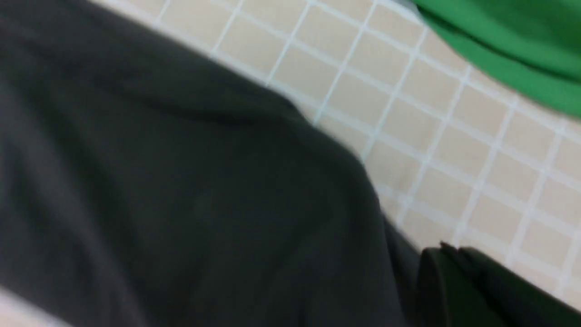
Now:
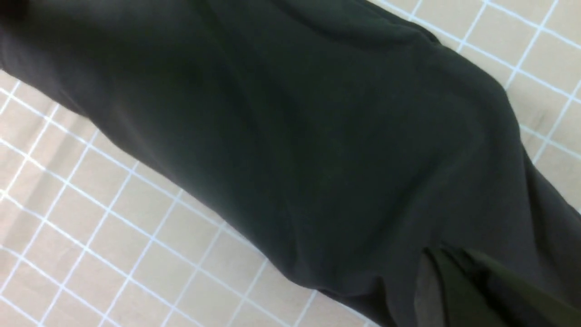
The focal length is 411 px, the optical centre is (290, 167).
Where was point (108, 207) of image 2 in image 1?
out of view
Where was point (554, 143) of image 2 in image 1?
[415, 208]
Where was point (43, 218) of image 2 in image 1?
out of view
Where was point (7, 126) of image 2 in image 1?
out of view
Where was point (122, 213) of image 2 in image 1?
out of view
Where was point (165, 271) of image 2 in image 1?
out of view
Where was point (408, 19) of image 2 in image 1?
[266, 84]
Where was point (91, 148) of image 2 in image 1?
out of view
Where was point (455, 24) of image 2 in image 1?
[314, 90]
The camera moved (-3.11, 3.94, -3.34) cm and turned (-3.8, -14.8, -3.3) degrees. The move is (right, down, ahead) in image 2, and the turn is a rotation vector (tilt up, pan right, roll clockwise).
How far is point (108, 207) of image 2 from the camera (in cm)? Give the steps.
In image 1: out of view, so can't triangulate
Estimated depth: about 36.0 cm
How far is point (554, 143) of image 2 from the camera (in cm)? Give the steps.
In image 1: (415, 208)
Lens distortion: small
Corrected for the turn = (415, 208) rotated by (3.8, 14.8, 3.3) degrees = (541, 195)
Shift in y = 195 - 143 = 52 px
Pixels from centre = 195 - 167 = 28 px
Depth = (focal length * move down - pixels from centre * move ahead) / shift = (411 * 3.94 - 28 * (-3.34)) / 52 = (1619.34 - (-93.52)) / 52 = 1712.86 / 52 = 32.9 cm
